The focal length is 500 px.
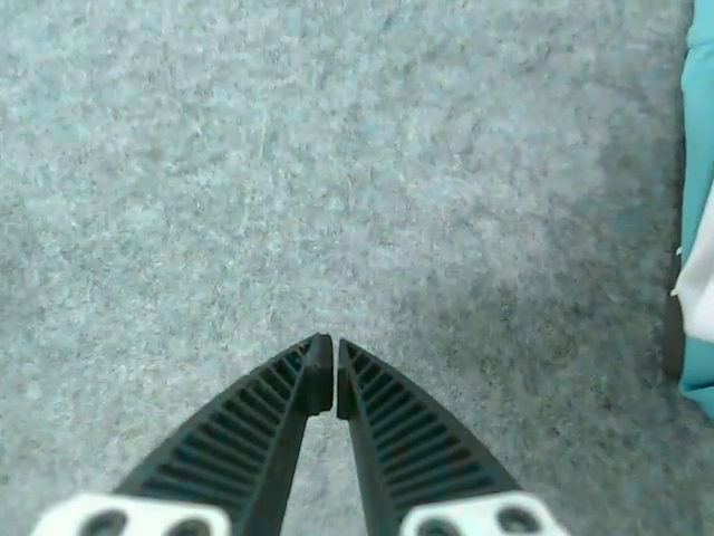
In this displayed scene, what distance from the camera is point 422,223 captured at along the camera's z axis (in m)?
0.197

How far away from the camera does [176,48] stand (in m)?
0.239

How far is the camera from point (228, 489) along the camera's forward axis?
0.270 ft

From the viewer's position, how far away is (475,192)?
0.197 metres

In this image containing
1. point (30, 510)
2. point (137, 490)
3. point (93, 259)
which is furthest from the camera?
point (93, 259)

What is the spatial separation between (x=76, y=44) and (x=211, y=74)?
77 mm

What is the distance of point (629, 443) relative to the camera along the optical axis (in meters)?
0.165

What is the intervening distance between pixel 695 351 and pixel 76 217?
0.243 meters

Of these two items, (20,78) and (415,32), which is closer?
(415,32)

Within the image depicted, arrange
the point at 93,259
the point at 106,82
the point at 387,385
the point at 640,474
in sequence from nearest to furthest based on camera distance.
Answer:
the point at 387,385 < the point at 640,474 < the point at 93,259 < the point at 106,82

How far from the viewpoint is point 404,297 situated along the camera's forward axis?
190mm

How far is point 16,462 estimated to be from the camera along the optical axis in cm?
19.2

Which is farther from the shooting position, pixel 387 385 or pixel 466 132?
pixel 466 132

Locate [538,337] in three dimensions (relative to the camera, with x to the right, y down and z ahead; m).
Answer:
(0.060, 0.024, 0.178)

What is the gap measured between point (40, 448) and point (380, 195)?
0.164 metres

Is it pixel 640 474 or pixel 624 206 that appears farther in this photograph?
pixel 624 206

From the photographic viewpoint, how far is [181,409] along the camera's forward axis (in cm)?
18.9

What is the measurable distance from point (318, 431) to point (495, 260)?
0.296ft

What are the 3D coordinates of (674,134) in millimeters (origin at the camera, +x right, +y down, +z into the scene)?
(117, -51, 192)

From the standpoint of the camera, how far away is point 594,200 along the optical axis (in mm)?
189

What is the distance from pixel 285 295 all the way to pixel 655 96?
0.165 metres

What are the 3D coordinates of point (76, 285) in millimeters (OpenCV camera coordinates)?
(-122, 7, 211)

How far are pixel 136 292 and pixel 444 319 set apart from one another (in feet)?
0.410
